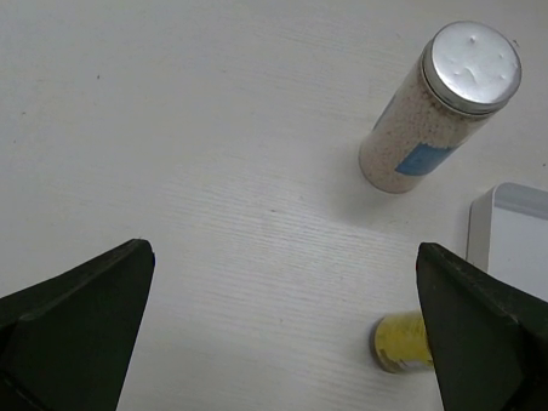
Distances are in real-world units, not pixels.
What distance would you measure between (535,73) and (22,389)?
0.506 metres

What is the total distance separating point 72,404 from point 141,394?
0.249 metres

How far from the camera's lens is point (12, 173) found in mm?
370

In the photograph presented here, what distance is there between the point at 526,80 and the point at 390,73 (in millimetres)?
140

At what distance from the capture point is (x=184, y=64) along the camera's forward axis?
415 mm

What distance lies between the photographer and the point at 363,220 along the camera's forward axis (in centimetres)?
38.8

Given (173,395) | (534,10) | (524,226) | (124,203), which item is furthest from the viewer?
(534,10)

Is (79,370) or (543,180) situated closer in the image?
(79,370)

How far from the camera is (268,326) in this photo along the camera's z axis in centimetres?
35.4

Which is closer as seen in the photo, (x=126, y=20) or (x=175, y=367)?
(x=175, y=367)

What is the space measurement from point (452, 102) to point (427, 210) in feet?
0.483

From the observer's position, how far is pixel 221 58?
0.421 metres

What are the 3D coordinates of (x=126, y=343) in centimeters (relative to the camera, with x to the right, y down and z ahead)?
(-4.0, 3.8, 13.3)

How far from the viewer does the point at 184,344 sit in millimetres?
345

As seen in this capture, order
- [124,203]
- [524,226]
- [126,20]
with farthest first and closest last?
[126,20] → [524,226] → [124,203]

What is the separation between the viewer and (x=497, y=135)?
0.428 meters

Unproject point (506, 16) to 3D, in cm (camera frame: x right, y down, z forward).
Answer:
(24.0, -19.6, 47.4)

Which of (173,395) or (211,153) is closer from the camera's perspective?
(173,395)

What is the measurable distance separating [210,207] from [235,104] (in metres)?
0.095

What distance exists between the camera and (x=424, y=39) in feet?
1.486

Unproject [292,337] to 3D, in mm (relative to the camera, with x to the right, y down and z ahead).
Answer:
(14, 98, 353)

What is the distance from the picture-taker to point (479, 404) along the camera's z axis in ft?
0.309

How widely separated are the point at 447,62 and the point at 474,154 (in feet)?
0.582
